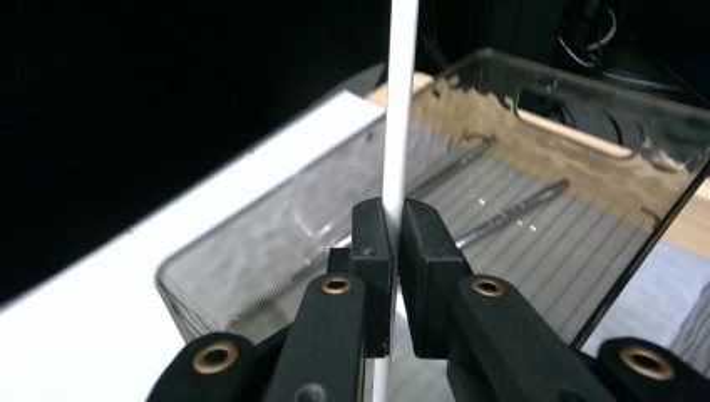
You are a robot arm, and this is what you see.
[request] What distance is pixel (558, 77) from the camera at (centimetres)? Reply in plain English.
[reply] From where the picture was taken, pixel (558, 77) is about 23.4 cm away.
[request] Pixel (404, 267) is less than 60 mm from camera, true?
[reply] No
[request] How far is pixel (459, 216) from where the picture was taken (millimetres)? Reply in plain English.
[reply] The z-distance from the camera to pixel (459, 216) is 261 mm.
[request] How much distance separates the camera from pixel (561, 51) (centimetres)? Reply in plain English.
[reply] The camera sees pixel (561, 51) at a depth of 118.3 cm.
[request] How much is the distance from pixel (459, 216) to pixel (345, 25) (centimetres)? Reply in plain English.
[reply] The direct distance between pixel (459, 216) and pixel (345, 25) works out to 88.1 cm.
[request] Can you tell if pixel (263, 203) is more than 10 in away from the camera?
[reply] No
